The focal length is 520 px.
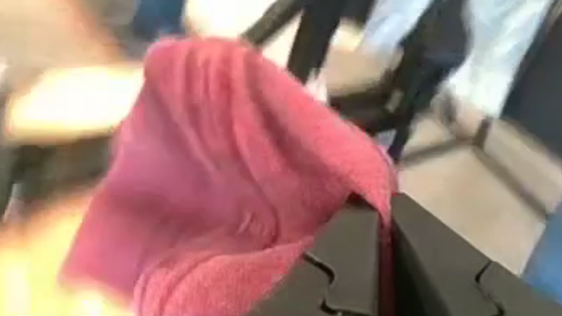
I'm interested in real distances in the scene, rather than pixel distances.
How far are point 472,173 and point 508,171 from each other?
8.74 inches

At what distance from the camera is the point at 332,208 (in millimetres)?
108

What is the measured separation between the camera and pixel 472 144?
8.161ft

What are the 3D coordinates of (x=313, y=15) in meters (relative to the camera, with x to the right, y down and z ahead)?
(0.037, -0.159, 0.573)

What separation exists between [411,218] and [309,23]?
0.517m

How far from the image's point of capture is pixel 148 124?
0.135 m

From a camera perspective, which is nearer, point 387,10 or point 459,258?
point 459,258

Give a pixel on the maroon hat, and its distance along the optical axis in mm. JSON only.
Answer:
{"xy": [227, 158], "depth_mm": 125}

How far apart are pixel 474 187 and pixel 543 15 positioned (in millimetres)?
848

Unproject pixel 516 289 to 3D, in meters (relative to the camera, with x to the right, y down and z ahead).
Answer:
(0.030, 0.017, 0.065)

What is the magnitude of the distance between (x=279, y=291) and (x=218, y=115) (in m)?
0.066

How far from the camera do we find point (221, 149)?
0.126 m

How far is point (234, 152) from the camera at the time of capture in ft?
0.406

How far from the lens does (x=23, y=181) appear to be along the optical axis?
1.776 feet

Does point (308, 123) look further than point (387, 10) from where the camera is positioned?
No

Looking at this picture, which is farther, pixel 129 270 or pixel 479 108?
pixel 479 108

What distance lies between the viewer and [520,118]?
8.309 feet

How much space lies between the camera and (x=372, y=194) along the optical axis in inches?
3.94
